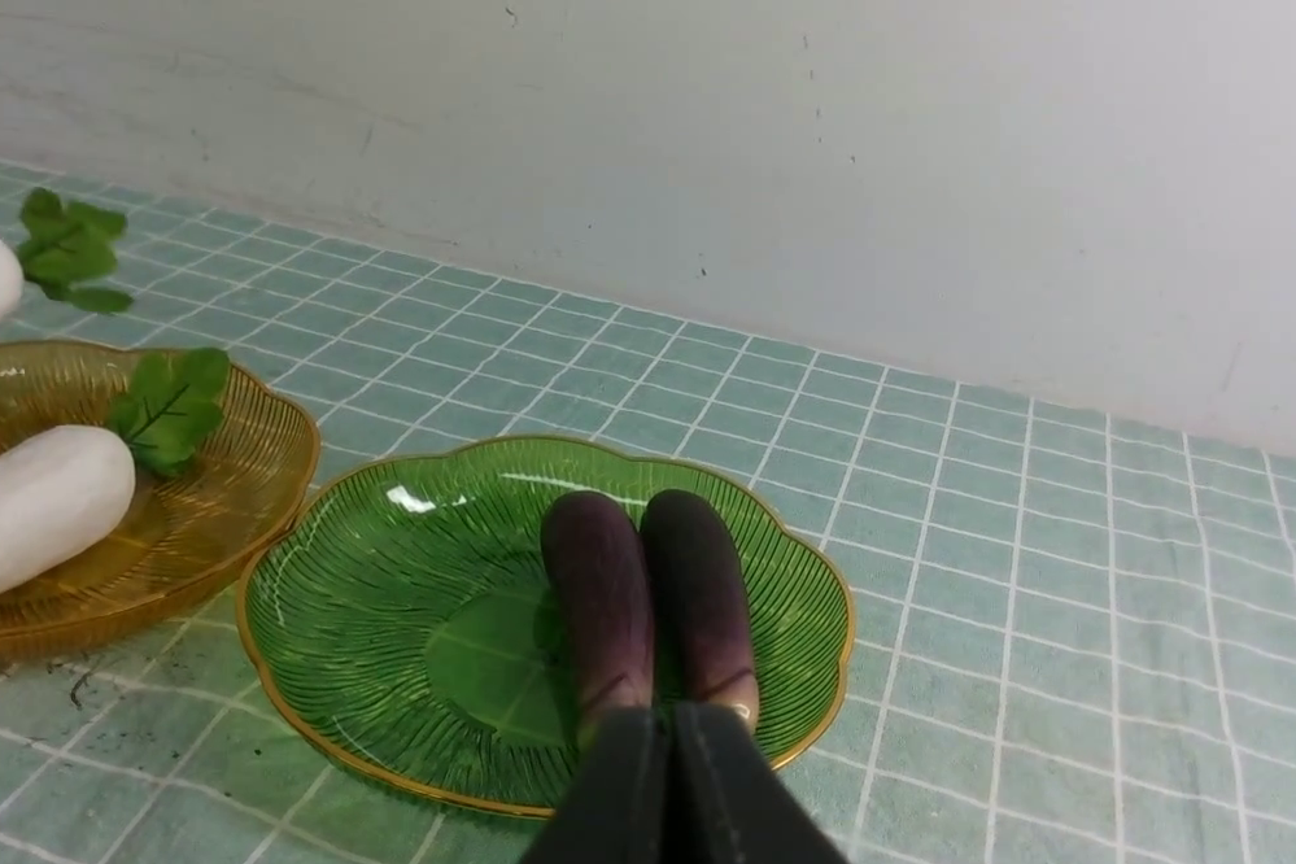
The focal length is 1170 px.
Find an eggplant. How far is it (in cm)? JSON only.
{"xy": [590, 542], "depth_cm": 51.7}
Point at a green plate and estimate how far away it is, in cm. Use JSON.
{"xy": [401, 631], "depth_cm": 52.0}
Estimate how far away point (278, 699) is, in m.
0.42
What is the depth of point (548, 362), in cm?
77.5
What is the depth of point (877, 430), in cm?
74.5
